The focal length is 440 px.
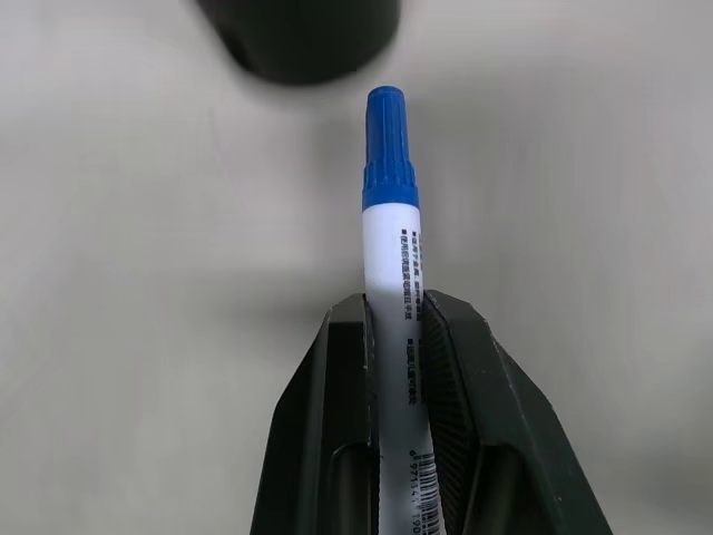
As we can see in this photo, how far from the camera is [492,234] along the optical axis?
0.414 feet

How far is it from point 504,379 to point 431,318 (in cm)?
2.0

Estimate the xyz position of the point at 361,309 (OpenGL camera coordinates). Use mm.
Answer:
(1, -7, -85)

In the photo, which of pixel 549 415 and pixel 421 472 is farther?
pixel 421 472

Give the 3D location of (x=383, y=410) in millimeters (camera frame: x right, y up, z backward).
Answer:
(5, -27, -84)

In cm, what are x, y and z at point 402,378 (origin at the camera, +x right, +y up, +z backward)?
(0.8, -2.1, -8.5)

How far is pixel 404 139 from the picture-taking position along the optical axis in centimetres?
10.4

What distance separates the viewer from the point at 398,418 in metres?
0.084

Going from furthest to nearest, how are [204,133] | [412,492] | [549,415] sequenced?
[204,133] → [412,492] → [549,415]

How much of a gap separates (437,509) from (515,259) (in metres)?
0.070

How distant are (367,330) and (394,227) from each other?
2.7 centimetres

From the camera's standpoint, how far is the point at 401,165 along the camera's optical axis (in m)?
0.100

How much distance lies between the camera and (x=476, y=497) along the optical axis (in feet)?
0.200

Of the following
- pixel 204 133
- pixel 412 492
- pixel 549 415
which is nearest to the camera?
pixel 549 415

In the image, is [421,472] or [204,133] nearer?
[421,472]

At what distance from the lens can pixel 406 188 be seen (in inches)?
3.85

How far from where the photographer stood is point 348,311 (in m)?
0.084

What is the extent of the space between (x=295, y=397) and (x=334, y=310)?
0.88 inches

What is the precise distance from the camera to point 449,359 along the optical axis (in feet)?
0.223

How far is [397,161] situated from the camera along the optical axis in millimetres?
100

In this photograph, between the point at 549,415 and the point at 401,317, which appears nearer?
the point at 549,415

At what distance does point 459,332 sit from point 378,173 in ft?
0.143

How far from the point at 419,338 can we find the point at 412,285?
1.1 centimetres
